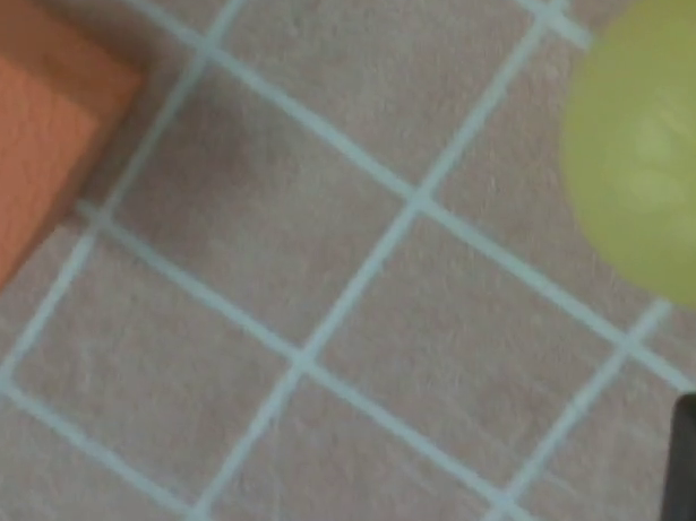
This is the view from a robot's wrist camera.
### how far away is pixel 402,119 from the camera in this shot
approximately 8 in

### how far away is pixel 171,422 from the camera in this shot
approximately 9 in

### how far away is pixel 636,467 from the camera in this shot
approximately 8 in

